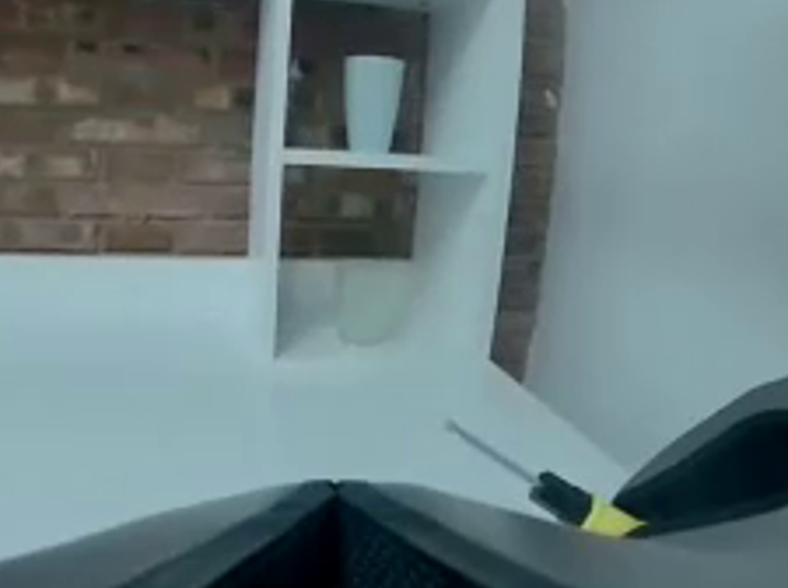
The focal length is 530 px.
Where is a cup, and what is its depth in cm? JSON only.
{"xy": [376, 96], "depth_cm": 67.7}
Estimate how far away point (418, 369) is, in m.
0.635
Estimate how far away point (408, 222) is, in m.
0.976
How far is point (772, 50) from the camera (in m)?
0.580
